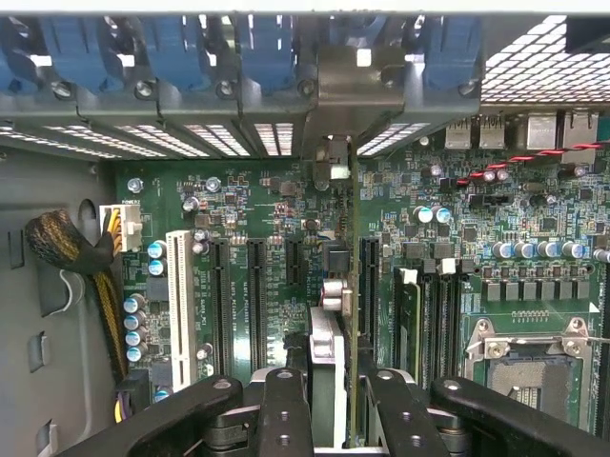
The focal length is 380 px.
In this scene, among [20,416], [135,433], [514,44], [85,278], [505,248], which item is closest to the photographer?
[135,433]

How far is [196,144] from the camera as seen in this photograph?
0.147 meters

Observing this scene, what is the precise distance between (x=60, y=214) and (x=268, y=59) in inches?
4.16

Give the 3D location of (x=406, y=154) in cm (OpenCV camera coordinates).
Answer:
(5.6, -4.3, 20.4)

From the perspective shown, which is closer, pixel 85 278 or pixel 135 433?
pixel 135 433

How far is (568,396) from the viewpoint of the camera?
0.219 metres

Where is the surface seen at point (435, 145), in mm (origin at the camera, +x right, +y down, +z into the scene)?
(70, -47, 201)

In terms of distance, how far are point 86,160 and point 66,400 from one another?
0.365ft

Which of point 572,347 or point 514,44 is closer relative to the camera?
point 514,44

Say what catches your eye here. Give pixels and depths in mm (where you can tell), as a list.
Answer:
- CPU socket (529, 362): 215 mm
- gpu (355, 248)

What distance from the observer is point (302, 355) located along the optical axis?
0.428 ft

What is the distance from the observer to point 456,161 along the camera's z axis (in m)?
0.205

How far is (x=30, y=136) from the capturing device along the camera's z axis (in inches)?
4.48

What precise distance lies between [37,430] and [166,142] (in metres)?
0.126

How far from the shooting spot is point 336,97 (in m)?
0.092

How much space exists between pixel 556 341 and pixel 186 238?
21.2 cm

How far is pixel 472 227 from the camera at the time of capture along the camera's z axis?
0.209m

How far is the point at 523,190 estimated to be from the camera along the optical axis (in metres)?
0.208
